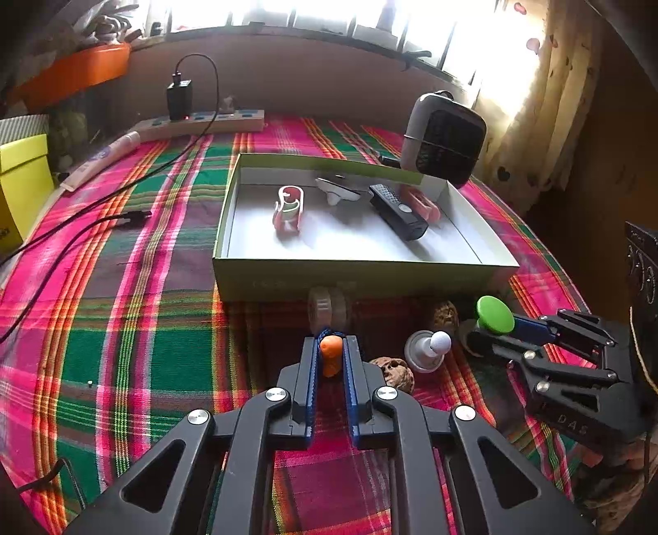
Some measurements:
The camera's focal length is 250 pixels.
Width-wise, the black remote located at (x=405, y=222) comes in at 2.4 cm.
